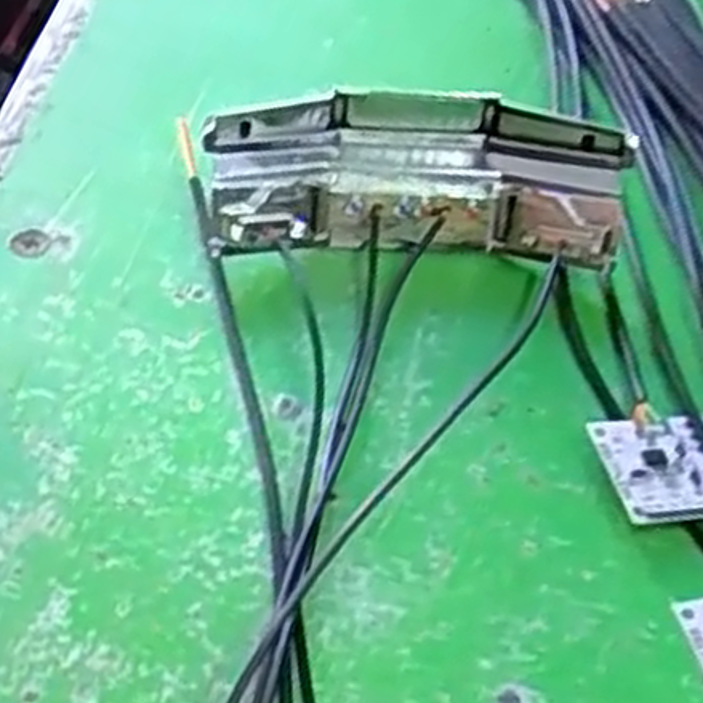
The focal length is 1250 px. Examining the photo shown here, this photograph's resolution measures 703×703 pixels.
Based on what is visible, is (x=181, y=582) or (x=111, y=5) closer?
(x=181, y=582)

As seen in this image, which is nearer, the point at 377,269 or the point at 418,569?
the point at 418,569

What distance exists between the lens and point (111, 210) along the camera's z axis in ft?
1.007

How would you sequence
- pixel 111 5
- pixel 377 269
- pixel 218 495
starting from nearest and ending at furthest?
pixel 218 495
pixel 377 269
pixel 111 5

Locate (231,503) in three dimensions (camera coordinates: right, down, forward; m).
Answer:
(-0.025, 0.031, 0.256)

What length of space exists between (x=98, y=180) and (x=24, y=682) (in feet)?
0.441

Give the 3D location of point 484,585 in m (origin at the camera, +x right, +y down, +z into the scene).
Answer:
(0.026, 0.045, 0.248)

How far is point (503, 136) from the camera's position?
305mm

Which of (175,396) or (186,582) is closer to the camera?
(186,582)

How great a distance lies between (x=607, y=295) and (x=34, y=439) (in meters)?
0.137

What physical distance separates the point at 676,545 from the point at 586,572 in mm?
20

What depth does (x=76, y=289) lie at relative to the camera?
0.953ft

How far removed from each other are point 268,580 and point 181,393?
0.163ft

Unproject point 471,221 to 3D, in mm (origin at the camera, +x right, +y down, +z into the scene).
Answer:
(29, -31, 304)

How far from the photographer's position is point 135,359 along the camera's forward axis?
10.97 inches

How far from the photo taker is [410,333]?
0.946 feet

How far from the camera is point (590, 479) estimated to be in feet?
0.872

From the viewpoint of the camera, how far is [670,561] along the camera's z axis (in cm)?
25.6

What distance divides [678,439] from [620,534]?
27 mm

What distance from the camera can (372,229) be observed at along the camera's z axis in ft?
1.001

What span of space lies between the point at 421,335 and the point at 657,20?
6.09 inches

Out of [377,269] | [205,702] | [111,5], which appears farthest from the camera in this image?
[111,5]

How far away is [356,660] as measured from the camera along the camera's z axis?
0.776ft
